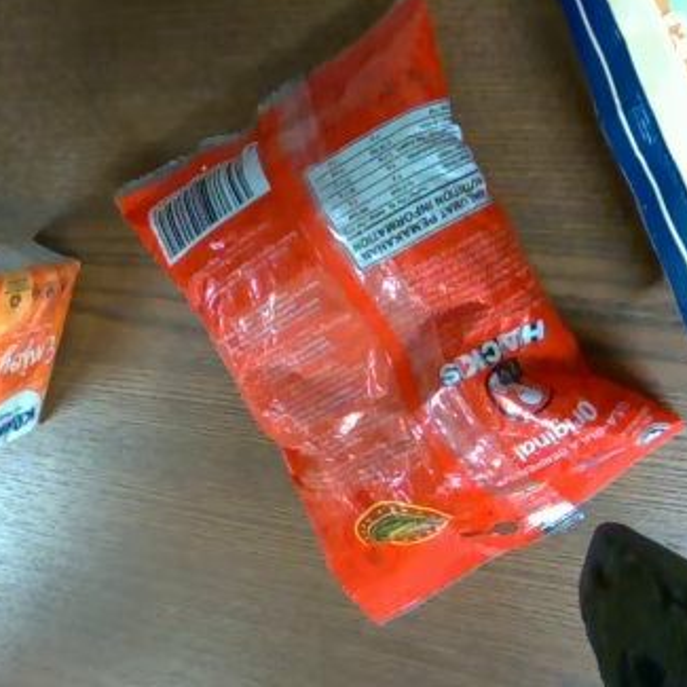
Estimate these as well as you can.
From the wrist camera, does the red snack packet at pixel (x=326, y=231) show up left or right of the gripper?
right

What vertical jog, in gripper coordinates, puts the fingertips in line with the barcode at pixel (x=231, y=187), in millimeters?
up 20

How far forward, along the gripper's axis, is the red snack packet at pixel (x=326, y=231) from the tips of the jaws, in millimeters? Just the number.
103

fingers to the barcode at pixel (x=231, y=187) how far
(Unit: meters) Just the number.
0.122

